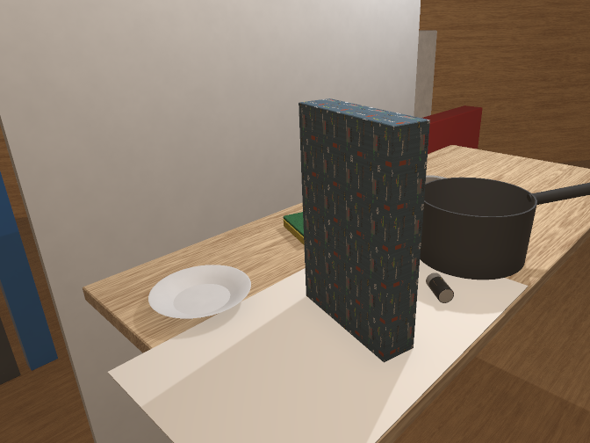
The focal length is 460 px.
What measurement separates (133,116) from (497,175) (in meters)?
0.94

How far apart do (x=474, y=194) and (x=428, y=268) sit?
0.20 meters

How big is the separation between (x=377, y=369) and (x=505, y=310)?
241 mm

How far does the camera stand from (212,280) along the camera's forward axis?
78.7 centimetres

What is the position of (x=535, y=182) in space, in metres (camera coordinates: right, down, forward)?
(0.635, -0.103, 1.192)

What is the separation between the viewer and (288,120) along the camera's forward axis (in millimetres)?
1251

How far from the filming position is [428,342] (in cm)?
62.1

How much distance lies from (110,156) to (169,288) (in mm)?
347

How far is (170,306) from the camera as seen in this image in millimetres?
723

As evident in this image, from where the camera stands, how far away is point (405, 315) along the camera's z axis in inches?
22.80

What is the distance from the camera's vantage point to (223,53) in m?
1.06

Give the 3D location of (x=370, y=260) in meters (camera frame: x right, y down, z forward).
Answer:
(0.093, 0.048, 0.560)

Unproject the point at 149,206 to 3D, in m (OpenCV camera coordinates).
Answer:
(-0.318, -0.031, 1.039)

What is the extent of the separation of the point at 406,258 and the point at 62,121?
26.97 inches

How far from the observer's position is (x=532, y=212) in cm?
73.7

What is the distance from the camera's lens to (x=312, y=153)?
0.62 metres

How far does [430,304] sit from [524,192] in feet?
0.97

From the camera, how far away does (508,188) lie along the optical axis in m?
0.85
